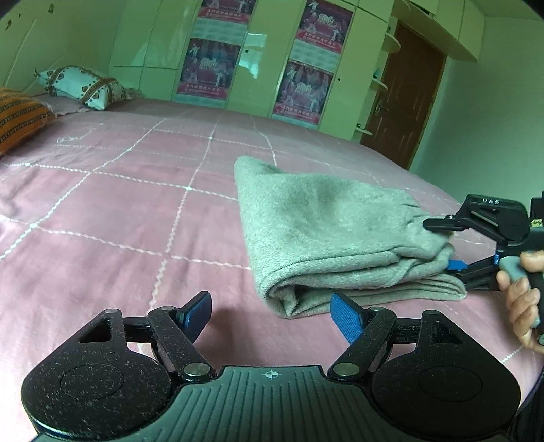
- Checking: how far is the pink bed at (119,211) from my camera right now in inches? Digits only. (Use "N/A" if it's out of view.)
= 8.7
- What's the straight distance from the spot at (297,144) over to the spot at (484,267) in inches? Digits only.
= 25.2
